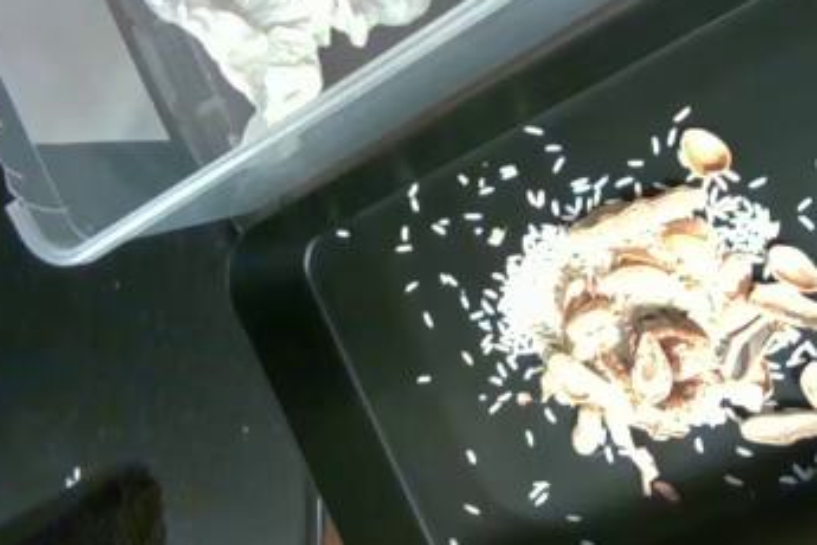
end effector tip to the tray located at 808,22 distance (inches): 9.0
